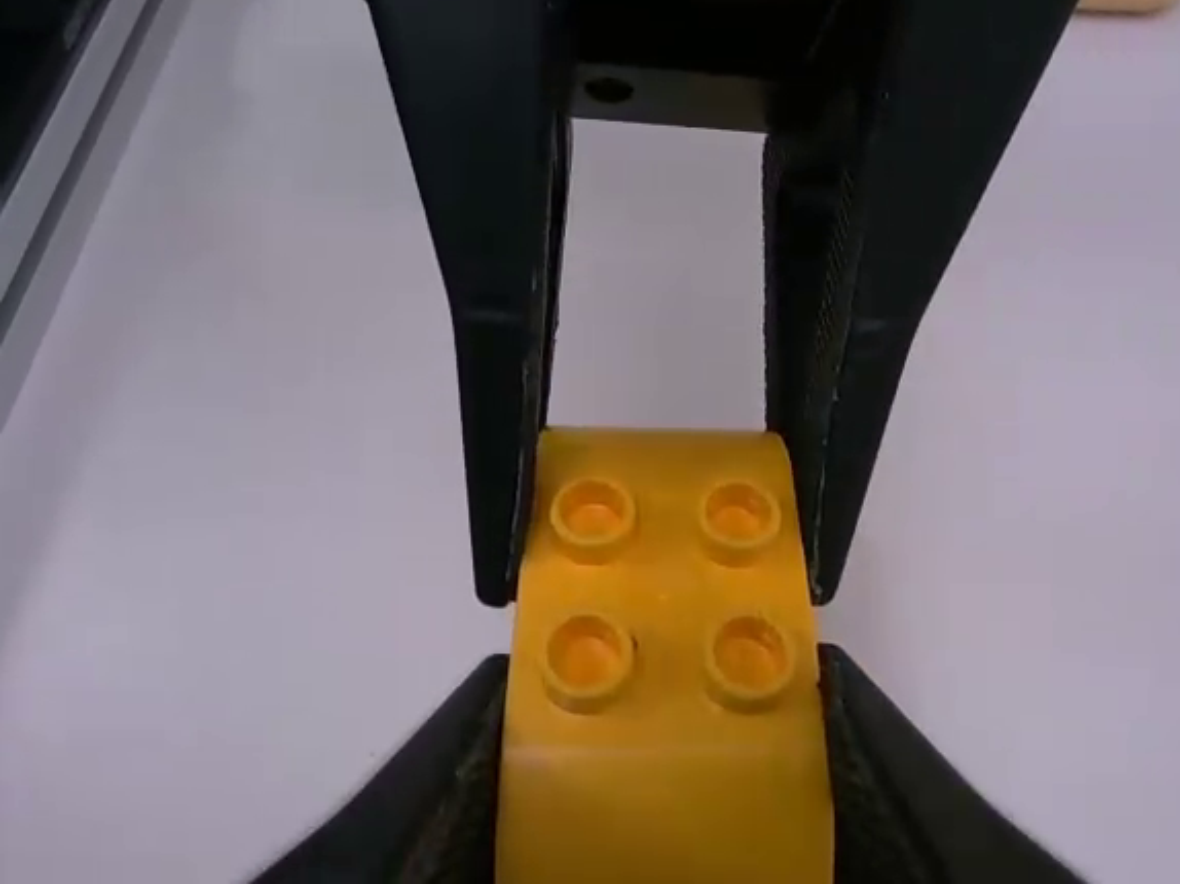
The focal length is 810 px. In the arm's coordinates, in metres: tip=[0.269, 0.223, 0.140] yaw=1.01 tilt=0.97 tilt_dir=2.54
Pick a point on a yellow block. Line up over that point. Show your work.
Yellow block: at (665, 749)
Spot straight below the gripper: (666, 695)
Gap right in the picture ~ -0.001 m
Gap up in the picture ~ -0.008 m
Picture right, in the arm's axes = (cos(yaw), sin(yaw)) = (cos(1.01), sin(1.01)) = (0.532, 0.847)
Picture up, in the arm's axes = (-sin(yaw), cos(yaw)) = (-0.847, 0.532)
Move = gap right * picture right + gap up * picture up = -0.001 * (0.532, 0.847) + (-0.008) * (-0.847, 0.532) = (0.006, -0.005) m
Target = tip + move = (0.269, 0.223) + (0.006, -0.005) = (0.275, 0.218) m
Distance to move = sqrt(0.006**2 + (-0.005)**2) = 0.008 m
Lined up before moving (within 0.02 m)? 0.008 < 0.02, so yes
